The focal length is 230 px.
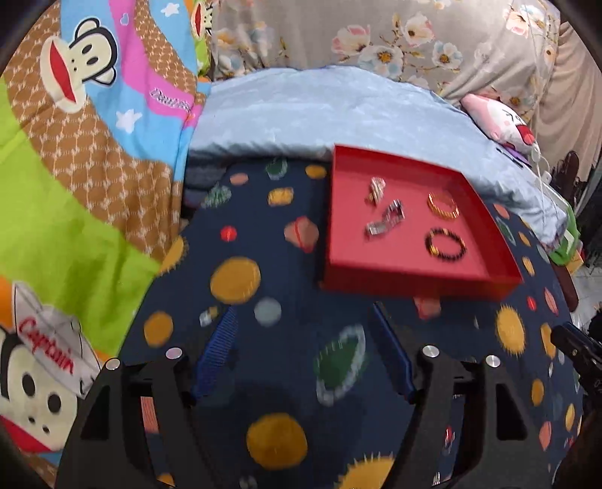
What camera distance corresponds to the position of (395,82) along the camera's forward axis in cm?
84.8

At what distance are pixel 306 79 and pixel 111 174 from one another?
2.739 feet

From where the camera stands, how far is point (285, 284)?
226 mm

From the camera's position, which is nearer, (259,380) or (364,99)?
(259,380)

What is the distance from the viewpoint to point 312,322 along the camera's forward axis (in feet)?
0.658

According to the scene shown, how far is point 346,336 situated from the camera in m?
0.192

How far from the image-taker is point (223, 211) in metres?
0.299

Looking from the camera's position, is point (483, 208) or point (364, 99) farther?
point (364, 99)

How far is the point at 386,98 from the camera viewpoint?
69.8 centimetres

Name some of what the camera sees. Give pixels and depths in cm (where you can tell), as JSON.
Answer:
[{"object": "red tray", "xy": [414, 278], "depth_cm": 18.9}, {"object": "monkey-print cover", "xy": [75, 151]}, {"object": "black bead bracelet", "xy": [445, 243]}, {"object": "gold bracelet", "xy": [443, 205]}, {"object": "silver watch band", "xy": [386, 219]}, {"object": "light blue quilt", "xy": [320, 113], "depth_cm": 47.5}]

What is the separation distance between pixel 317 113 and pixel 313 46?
2.211 ft

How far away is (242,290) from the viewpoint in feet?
0.717

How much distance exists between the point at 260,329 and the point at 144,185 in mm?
284

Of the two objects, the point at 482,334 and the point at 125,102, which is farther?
the point at 125,102

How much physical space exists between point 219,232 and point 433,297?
258mm

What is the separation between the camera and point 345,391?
0.158 meters

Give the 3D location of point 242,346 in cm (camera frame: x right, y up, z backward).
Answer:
(-5.0, -8.7, -18.1)

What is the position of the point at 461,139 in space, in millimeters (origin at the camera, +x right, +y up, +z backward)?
(489, 321, -530)
